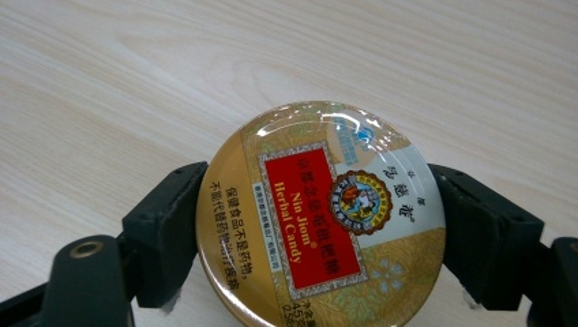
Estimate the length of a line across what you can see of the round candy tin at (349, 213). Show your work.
Actual span ≈ 6.3 cm
Edges: (196, 213), (442, 213)
Span in the image = 442 - 196 = 246 px
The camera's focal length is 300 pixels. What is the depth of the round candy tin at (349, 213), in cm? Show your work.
Depth = focal length × actual span / span in the image = 300 × 6.3 / 246 = 7.7 cm
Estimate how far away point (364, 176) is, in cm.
7.8
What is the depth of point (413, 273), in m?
0.072
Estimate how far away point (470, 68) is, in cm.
20.0
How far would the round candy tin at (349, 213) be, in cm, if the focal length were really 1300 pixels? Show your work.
Depth = focal length × actual span / span in the image = 1300 × 6.3 / 246 = 33.3 cm
